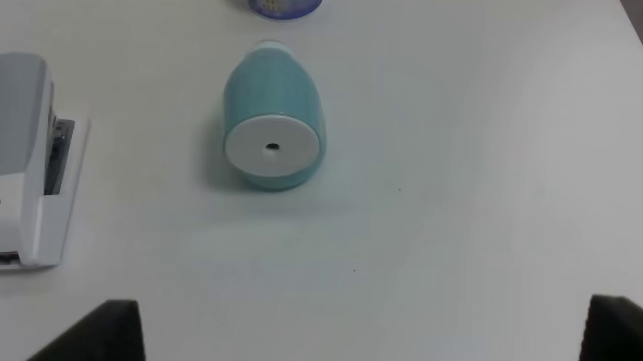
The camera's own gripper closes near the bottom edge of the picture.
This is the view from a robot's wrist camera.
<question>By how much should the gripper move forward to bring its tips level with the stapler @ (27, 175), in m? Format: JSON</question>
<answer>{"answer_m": 0.268}</answer>
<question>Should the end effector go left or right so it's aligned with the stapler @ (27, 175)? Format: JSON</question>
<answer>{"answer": "left"}</answer>
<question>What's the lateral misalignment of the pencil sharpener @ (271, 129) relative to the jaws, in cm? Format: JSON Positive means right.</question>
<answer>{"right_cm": -4.9}</answer>
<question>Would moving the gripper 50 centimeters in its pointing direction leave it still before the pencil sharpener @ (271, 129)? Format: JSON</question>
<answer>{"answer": false}</answer>
